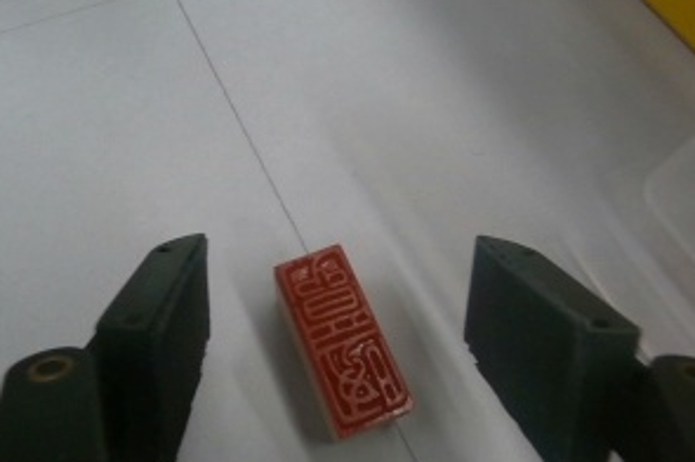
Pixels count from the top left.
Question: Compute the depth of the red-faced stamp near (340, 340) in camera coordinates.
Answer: 9.8 centimeters

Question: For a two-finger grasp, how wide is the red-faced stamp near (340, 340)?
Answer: 1.6 centimeters

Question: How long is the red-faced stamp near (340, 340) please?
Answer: 3.4 centimeters

